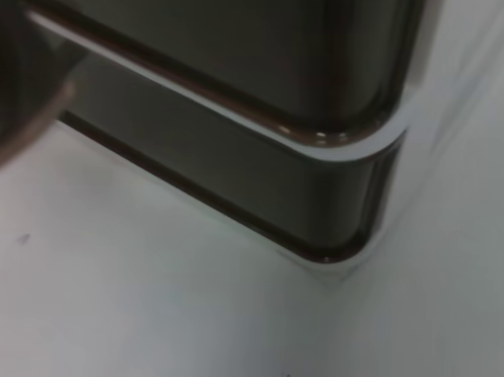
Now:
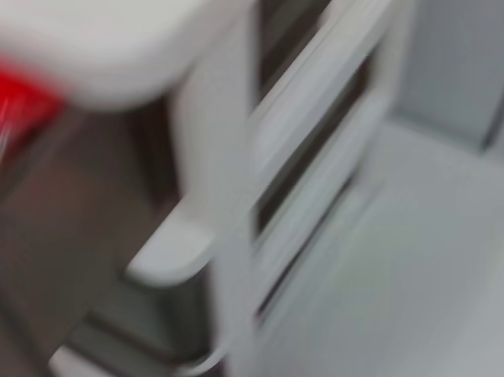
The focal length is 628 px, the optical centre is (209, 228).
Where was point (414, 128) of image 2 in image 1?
out of view
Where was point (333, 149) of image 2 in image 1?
out of view
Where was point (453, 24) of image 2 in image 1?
out of view
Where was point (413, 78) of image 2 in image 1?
out of view
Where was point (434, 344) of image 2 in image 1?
out of view
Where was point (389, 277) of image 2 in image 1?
out of view
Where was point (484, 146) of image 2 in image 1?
out of view
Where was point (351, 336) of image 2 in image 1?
out of view
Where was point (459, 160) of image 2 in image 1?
out of view
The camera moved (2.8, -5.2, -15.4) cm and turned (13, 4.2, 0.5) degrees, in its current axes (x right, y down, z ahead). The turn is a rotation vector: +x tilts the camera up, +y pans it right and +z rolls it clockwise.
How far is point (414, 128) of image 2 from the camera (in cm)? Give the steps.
In image 1: out of view, so can't triangulate
Depth by eye ≈ 49.5 cm
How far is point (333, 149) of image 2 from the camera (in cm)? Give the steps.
In image 1: out of view, so can't triangulate
Depth by eye ≈ 35.7 cm
